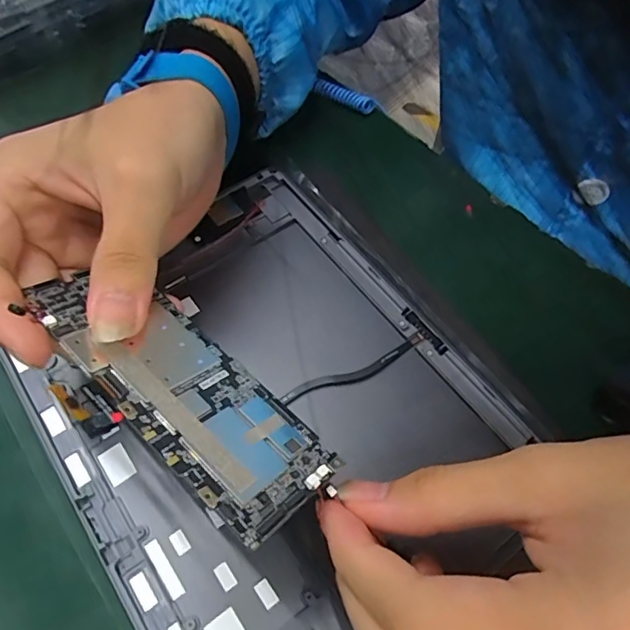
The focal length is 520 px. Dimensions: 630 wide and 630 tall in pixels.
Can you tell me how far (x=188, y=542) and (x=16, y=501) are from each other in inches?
3.44

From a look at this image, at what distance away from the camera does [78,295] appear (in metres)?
0.195

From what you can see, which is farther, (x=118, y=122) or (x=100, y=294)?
(x=118, y=122)

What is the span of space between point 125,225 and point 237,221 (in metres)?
0.096

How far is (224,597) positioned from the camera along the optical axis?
0.638 ft

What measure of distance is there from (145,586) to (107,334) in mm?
98

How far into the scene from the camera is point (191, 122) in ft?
0.696

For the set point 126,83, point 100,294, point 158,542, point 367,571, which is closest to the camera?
point 367,571

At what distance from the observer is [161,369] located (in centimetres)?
18.0

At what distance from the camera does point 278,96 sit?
12.43 inches

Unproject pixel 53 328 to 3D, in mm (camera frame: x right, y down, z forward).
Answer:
(-90, 5, 180)

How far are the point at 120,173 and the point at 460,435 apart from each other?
173mm

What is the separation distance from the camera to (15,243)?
18.8cm

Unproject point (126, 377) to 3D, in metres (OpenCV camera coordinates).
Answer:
(-0.062, 0.021, 0.173)

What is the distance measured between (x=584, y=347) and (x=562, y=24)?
0.181m

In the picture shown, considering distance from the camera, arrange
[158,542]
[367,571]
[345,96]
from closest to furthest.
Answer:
[367,571]
[158,542]
[345,96]

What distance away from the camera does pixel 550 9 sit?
0.936 ft

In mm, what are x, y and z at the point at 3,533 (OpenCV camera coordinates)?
(-134, 93, 224)

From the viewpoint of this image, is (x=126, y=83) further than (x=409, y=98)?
No

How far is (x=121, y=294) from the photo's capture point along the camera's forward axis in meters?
0.183

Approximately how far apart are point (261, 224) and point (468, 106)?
0.547 ft

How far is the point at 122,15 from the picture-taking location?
1.272ft
